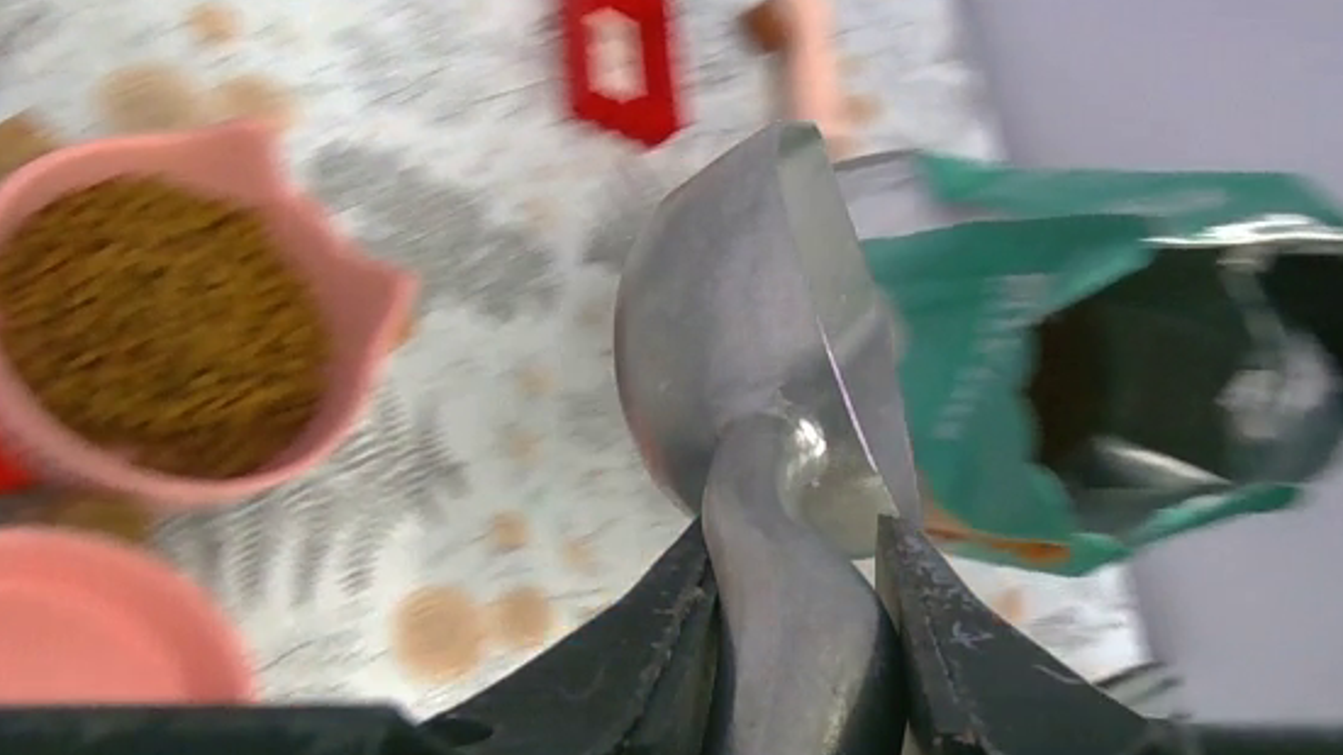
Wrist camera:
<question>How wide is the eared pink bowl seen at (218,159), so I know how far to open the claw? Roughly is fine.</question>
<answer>About 13cm</answer>
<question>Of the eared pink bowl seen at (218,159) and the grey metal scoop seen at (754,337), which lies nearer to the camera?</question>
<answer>The grey metal scoop</answer>
